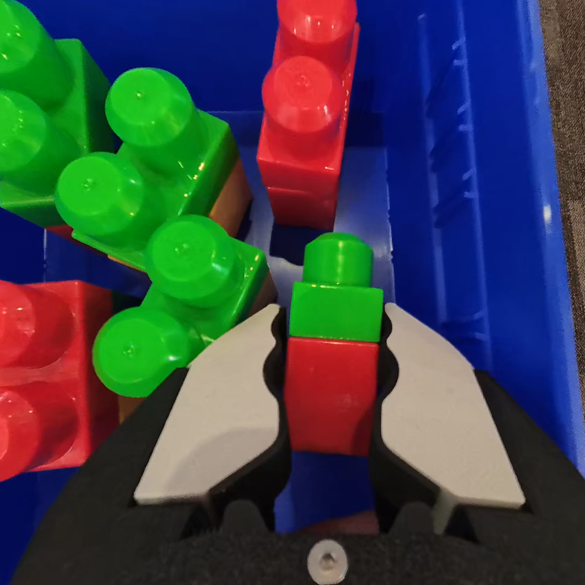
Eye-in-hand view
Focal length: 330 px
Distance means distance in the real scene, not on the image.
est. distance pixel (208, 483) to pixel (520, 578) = 5.3 cm
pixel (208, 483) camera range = 6.2 cm
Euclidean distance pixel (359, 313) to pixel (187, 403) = 6.0 cm
